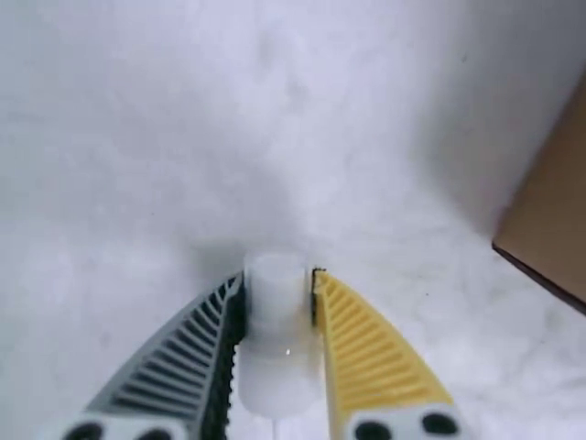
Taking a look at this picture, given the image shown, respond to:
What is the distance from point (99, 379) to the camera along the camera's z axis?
147mm

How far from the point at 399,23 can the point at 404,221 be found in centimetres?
6.0

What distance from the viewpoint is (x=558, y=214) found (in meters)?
0.111

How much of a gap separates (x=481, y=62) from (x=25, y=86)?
0.457 ft

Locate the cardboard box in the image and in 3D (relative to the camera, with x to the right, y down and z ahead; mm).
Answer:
(549,230), at (69, 2, 112)

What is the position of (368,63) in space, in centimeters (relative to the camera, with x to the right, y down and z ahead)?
(2.2, -4.8, 12.6)

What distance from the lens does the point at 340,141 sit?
0.427 feet

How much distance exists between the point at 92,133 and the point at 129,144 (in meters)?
0.012

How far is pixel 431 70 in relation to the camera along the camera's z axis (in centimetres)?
12.6

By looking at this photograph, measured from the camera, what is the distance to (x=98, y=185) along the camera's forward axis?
0.133 m

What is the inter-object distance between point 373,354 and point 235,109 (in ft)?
0.268

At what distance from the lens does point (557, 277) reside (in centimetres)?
10.5

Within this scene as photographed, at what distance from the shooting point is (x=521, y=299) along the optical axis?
14.0 centimetres

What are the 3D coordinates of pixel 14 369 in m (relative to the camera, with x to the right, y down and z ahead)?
(-0.099, 0.052, 0.146)

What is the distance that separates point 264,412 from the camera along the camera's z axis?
0.387ft
